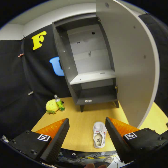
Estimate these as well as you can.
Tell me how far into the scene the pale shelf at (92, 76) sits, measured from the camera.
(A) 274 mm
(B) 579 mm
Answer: (B)
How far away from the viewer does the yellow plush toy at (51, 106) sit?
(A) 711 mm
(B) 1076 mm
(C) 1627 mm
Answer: (A)
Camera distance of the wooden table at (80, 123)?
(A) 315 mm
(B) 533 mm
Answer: (B)
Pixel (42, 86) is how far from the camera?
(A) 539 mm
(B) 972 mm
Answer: (B)
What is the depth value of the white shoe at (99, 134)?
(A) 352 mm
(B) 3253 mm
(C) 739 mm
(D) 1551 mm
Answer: (A)
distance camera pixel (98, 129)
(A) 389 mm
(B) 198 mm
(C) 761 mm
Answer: (A)
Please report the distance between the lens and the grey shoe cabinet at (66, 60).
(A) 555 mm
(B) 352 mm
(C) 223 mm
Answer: (A)
